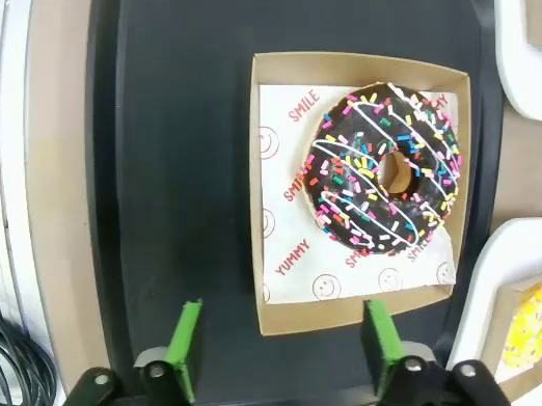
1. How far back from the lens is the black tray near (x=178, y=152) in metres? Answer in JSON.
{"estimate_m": 0.187}
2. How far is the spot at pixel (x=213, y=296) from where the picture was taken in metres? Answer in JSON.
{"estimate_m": 0.206}
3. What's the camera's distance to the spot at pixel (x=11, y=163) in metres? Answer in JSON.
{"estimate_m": 0.294}
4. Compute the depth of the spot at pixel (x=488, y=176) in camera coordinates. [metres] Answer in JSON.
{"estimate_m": 0.217}
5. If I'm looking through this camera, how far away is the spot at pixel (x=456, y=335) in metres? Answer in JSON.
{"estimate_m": 0.243}
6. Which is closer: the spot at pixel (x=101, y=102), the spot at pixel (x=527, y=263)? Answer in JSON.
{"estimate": "spot at pixel (x=101, y=102)"}
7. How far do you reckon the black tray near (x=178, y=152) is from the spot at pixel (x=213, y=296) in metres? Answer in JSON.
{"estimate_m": 0.082}
